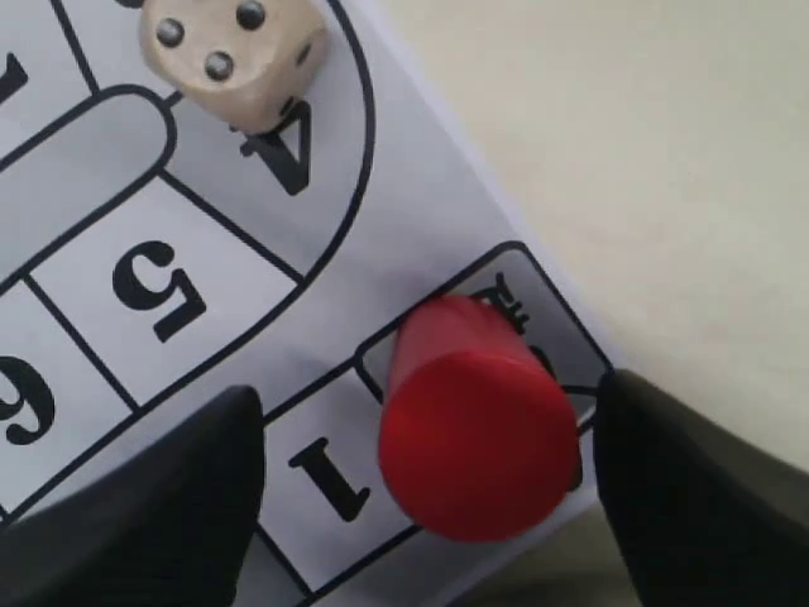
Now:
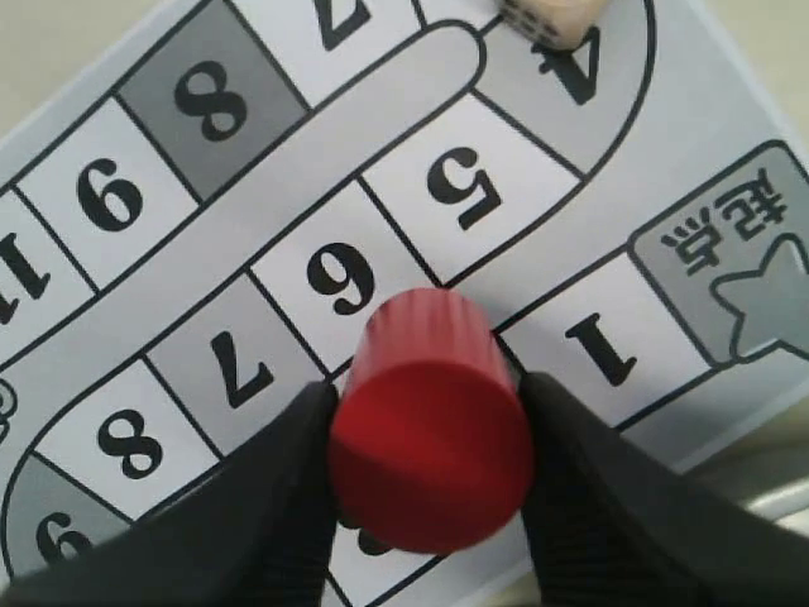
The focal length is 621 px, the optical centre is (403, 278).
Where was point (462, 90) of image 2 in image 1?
[149, 171]
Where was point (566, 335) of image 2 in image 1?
[290, 464]
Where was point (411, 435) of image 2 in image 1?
out of view
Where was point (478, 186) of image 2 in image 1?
[176, 289]
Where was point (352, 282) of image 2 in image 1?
[26, 405]
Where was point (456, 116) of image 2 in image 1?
[145, 204]
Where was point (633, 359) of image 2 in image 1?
[367, 490]
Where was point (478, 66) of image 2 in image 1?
[166, 143]
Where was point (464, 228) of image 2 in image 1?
[162, 339]
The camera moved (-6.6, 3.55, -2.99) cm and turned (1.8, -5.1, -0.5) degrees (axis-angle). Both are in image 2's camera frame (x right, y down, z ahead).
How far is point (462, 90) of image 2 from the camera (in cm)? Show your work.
In image 1: (149, 171)
Lens distortion: small
Corrected for the turn = (149, 171) rotated by (-1.8, 5.1, 0.5) degrees = (213, 192)
Disparity in x = 213 - 462 = -249 px
Pixels from centre = 213 - 403 = -190 px
Depth = (focal length * move right - pixels from centre * move ahead) / disparity = (621 * (-6.6) - (-190) * (-2.99)) / (-249) = (-4098.6 - 568.1) / (-249) = -4666.7 / (-249) = 18.7 cm
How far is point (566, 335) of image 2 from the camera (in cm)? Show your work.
In image 1: (290, 464)
Lens distortion: small
Corrected for the turn = (290, 464) rotated by (-1.8, 5.1, 0.5) degrees = (344, 482)
Disparity in x = 344 - 566 = -222 px
Pixels from centre = 344 - 403 = -59 px
Depth = (focal length * move right - pixels from centre * move ahead) / disparity = (621 * (-6.6) - (-59) * (-2.99)) / (-222) = (-4098.6 - 176.41) / (-222) = -4275.01 / (-222) = 19.3 cm
